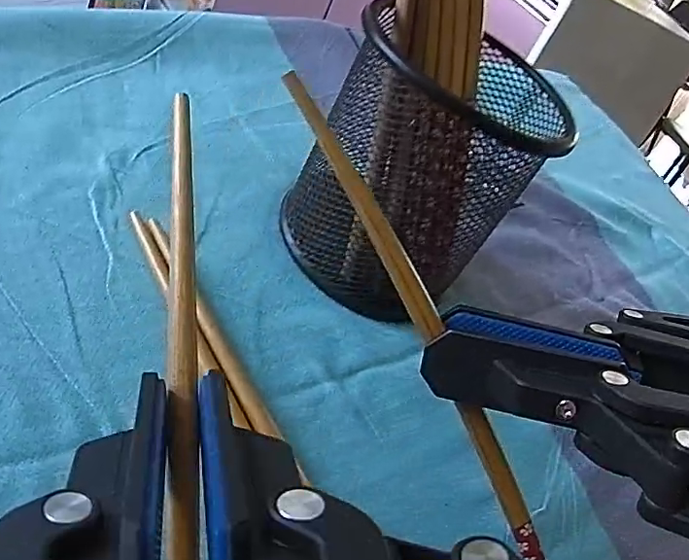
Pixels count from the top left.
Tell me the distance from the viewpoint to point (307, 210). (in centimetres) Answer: 23.4 cm.
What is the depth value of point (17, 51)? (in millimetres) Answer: 239 mm or so.
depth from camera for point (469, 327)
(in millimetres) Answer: Depth: 156 mm.
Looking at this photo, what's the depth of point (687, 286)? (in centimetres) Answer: Roughly 40.3 cm from the viewpoint.
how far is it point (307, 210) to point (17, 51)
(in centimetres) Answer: I'd say 15.9 cm.
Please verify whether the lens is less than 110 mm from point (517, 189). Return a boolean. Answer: false
